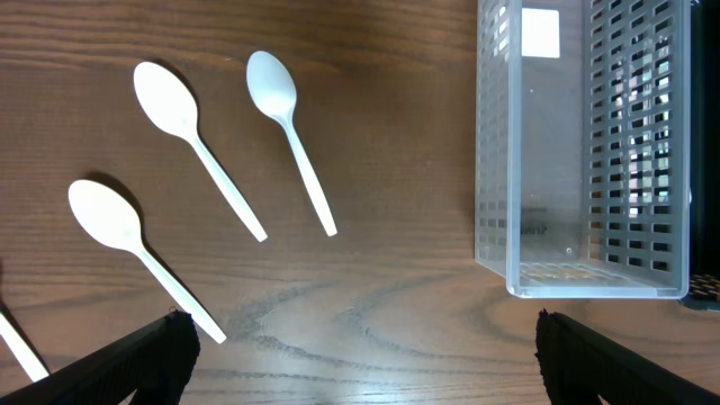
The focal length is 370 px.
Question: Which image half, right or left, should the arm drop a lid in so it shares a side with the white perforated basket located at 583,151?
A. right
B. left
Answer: A. right

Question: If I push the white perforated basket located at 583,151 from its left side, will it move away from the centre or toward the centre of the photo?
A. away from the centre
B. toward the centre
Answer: A. away from the centre

